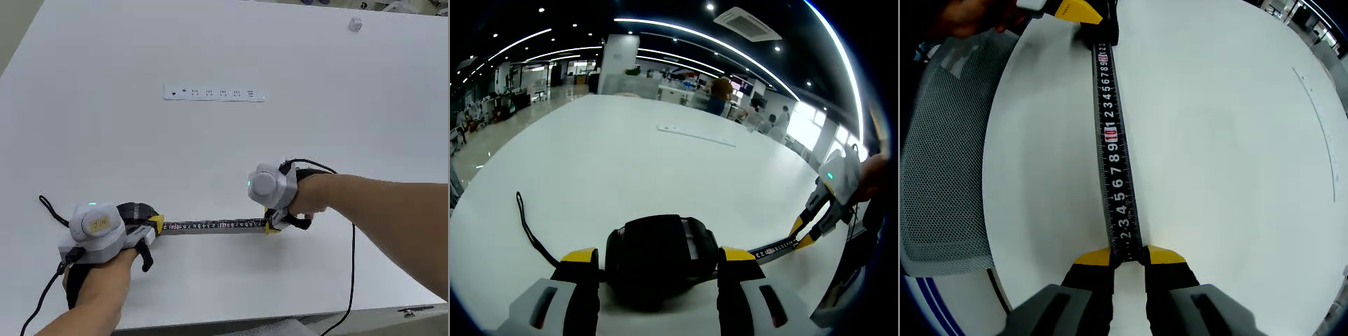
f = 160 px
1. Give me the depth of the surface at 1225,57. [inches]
6.0 in
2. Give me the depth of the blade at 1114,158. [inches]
4.9 in
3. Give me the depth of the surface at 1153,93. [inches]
5.8 in
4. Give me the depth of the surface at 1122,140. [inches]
5.0 in
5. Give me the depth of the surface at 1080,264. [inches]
3.2 in
